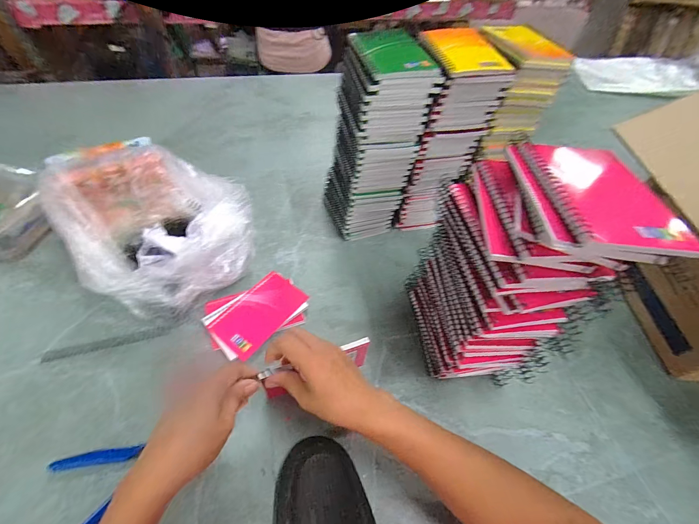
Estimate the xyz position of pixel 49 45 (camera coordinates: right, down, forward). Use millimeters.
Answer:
(-1476, -1065, 1538)

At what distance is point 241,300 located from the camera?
0.475 meters

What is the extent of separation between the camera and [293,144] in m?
0.796

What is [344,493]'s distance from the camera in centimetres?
32.7

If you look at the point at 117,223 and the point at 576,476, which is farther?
the point at 117,223

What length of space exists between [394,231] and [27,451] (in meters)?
0.580

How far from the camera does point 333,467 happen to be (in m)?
0.338

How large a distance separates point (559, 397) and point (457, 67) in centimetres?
45.0

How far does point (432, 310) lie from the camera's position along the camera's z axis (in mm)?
412

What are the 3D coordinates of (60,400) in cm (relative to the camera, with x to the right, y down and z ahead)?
(-35.5, 17.0, 38.5)

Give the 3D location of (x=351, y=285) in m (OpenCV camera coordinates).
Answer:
(0.004, 0.039, 0.518)

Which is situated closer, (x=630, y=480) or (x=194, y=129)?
(x=630, y=480)

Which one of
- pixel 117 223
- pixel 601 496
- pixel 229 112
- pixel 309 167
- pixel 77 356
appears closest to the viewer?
pixel 601 496

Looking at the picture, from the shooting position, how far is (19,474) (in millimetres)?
341

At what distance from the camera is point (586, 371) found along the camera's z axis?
17.57 inches

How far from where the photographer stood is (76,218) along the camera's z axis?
45.0 centimetres

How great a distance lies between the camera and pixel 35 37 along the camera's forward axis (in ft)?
4.997

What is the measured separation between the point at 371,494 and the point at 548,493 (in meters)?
0.175

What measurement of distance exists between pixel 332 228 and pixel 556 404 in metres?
0.434

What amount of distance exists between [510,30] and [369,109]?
29.0 centimetres

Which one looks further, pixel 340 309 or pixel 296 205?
pixel 296 205

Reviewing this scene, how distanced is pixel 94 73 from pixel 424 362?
216.9 cm

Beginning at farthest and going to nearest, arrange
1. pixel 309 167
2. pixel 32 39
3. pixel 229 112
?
pixel 32 39, pixel 229 112, pixel 309 167
